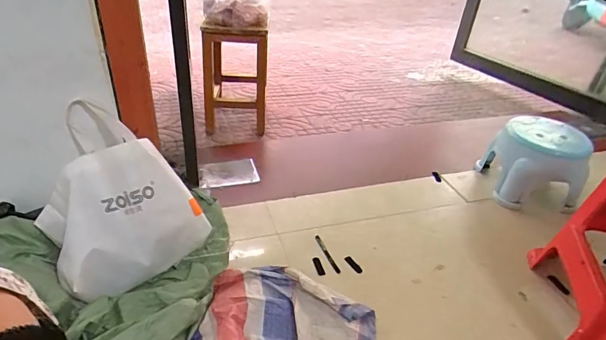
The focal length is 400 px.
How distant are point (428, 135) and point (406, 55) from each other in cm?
120.4

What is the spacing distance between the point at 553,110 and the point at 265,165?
1.466 meters

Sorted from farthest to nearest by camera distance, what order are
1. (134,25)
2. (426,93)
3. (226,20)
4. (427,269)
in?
1. (426,93)
2. (226,20)
3. (427,269)
4. (134,25)

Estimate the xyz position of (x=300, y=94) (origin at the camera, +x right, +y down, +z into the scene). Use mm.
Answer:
(-15, -335, 1800)

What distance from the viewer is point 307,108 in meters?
1.718

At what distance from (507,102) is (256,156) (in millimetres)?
1435

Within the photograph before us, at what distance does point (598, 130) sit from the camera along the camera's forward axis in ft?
5.716

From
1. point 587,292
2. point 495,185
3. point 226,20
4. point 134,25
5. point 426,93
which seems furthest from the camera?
point 426,93

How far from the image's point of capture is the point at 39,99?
0.760 m

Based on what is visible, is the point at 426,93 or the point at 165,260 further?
the point at 426,93

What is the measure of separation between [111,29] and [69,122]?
0.214 m

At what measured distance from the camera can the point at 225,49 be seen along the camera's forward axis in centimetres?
189.8

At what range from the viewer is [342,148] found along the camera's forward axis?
156.0 centimetres

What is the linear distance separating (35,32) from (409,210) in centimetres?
97.0

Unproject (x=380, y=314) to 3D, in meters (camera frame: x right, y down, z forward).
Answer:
(0.172, 0.323, 0.895)

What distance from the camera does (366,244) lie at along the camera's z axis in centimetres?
104.5

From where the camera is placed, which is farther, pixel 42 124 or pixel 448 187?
pixel 448 187

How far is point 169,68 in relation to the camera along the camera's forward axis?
1905 millimetres

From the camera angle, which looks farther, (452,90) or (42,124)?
(452,90)

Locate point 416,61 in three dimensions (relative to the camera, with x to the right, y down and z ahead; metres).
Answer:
(0.718, -0.693, 2.590)

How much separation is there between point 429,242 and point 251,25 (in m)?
0.820

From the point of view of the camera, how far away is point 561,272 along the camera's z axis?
1020mm

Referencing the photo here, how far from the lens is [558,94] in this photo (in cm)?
211.0
